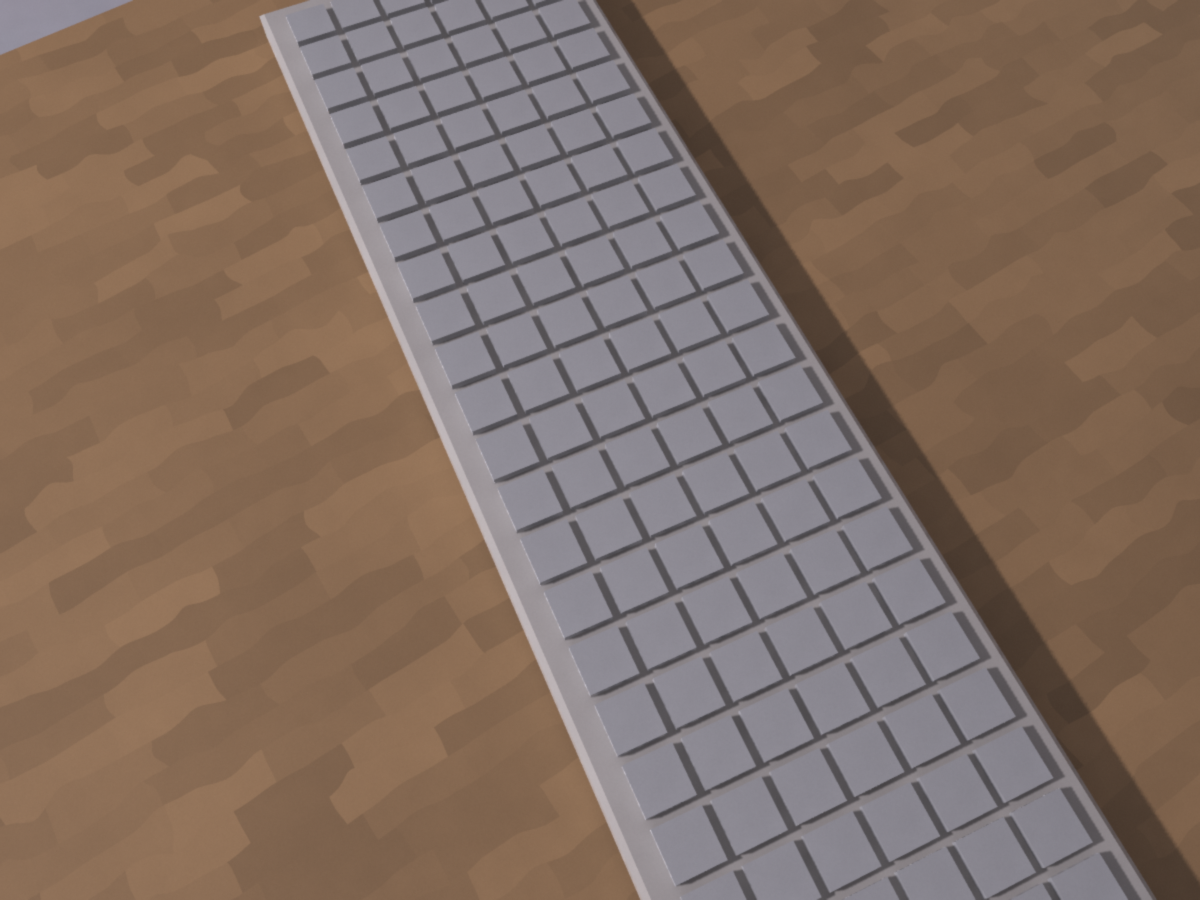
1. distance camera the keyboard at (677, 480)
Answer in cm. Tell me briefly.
Estimated at 34.1 cm.
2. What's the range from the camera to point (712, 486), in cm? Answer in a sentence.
Point (712, 486) sits about 34.0 cm away.
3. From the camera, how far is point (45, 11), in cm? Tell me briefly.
156.2 cm or so.
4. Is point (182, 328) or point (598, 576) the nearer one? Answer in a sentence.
Point (598, 576) is the nearer one.
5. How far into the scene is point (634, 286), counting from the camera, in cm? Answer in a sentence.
It's roughly 37.6 cm from the lens.
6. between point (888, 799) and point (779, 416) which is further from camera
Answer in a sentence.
Point (779, 416) is the farther one.
